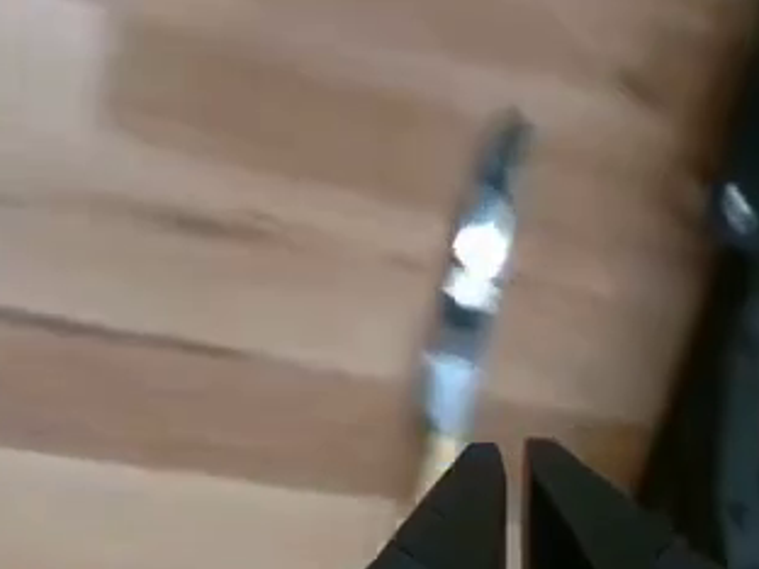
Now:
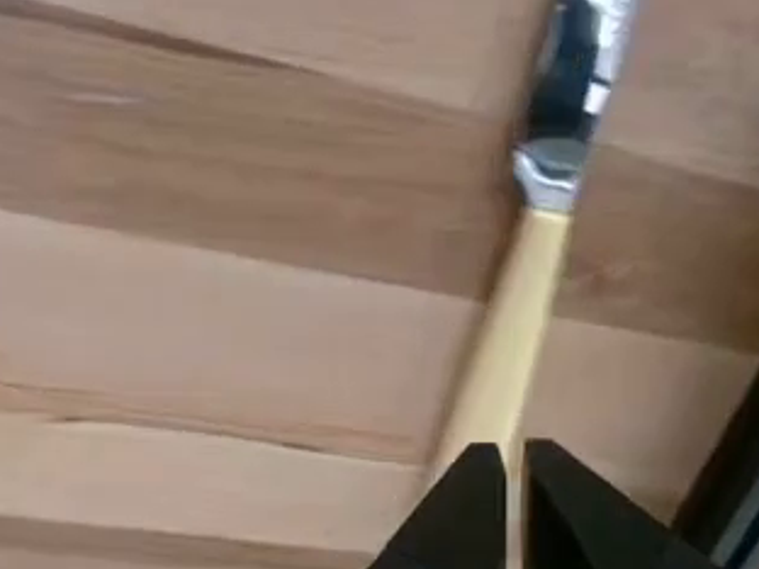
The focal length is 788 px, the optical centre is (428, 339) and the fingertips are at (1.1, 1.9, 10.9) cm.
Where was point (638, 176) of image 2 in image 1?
[510, 412]
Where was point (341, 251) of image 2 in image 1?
[304, 473]
